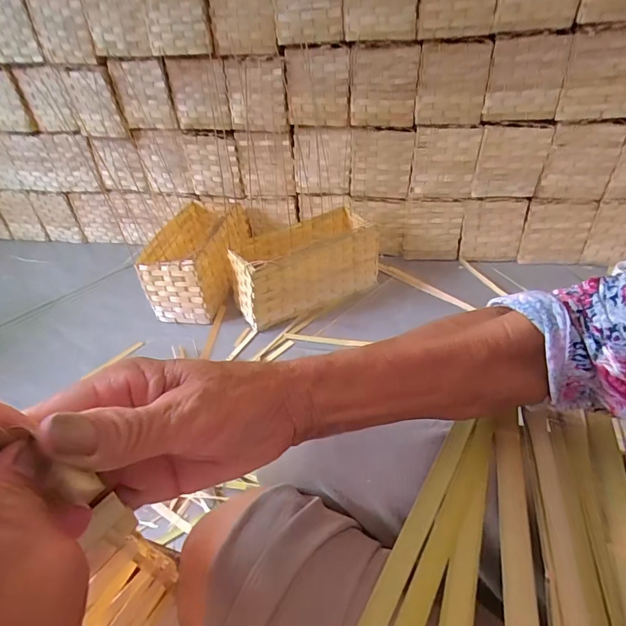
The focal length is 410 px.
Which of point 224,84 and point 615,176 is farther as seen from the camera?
point 224,84

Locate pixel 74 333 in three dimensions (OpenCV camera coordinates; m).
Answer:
(-0.729, 0.061, 1.246)

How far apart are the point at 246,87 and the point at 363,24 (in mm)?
393

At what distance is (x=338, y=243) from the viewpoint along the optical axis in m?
1.14

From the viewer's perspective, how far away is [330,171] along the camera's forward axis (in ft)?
4.27

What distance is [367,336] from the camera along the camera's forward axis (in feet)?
3.77

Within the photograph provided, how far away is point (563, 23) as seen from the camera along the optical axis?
3.062ft

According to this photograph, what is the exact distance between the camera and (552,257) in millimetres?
1283

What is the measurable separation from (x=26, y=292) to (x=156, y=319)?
67.5 cm

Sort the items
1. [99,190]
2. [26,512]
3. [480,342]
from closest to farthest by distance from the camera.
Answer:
[26,512] < [480,342] < [99,190]

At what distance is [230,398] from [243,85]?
1340mm

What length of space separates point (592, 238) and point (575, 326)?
47.60 inches

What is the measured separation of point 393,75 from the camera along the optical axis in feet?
3.62

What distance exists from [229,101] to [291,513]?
1.35 m

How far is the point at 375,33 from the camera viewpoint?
109.5cm

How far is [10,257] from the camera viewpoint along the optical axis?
1637mm

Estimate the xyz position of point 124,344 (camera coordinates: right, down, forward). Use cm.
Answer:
(-55.0, 9.2, 118.8)

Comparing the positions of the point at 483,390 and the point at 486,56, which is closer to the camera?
the point at 483,390

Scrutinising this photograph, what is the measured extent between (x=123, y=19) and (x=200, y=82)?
30.4cm

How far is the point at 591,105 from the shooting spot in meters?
1.04

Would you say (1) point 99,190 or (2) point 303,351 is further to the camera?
(1) point 99,190

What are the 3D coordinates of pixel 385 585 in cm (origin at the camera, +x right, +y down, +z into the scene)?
(4.1, 15.3, 22.9)

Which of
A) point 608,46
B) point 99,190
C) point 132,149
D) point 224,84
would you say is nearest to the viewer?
point 608,46
